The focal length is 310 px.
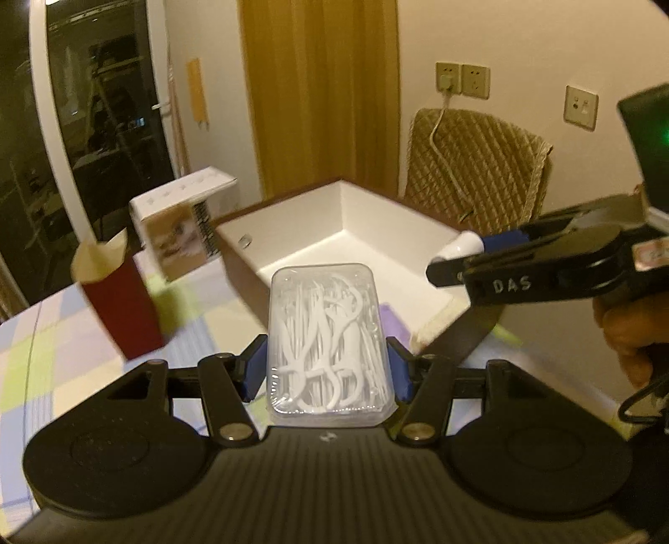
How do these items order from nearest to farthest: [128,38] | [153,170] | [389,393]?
1. [389,393]
2. [128,38]
3. [153,170]

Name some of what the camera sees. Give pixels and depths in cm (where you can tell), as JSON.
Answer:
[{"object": "checked tablecloth", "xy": [42, 334]}, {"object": "brown container", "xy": [301, 234], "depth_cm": 53.9}, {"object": "dark red open carton", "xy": [119, 301], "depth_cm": 32.0}, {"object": "white printed box", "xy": [180, 226], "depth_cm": 47.7}]

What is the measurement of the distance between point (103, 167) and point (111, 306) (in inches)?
58.45

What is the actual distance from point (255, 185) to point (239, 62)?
0.315 m

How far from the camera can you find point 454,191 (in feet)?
2.598

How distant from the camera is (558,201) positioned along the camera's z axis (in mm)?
615

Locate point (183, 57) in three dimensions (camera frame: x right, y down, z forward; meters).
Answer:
(-0.518, -0.746, 0.842)

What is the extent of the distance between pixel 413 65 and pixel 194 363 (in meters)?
0.938

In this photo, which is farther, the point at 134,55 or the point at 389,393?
the point at 134,55

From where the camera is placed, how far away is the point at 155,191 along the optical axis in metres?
0.513

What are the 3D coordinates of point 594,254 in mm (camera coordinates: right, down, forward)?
(108, -5, 92)

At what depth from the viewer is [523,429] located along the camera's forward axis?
53 mm

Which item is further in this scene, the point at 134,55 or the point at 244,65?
the point at 134,55

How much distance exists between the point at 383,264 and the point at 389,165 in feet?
1.931

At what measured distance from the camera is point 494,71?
593 millimetres

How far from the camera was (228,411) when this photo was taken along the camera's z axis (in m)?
0.068

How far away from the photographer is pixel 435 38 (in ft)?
2.192

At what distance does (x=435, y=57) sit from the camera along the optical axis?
2.306 feet
